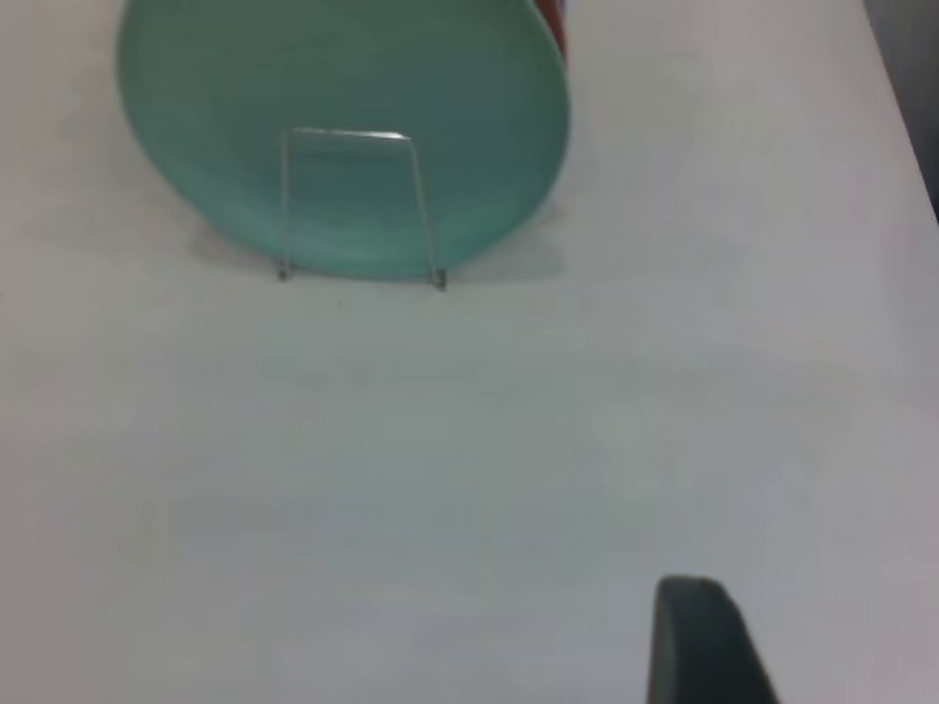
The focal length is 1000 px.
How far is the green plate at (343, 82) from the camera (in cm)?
48.6
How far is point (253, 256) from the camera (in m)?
0.541
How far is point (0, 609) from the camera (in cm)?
43.5
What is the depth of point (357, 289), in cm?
53.1
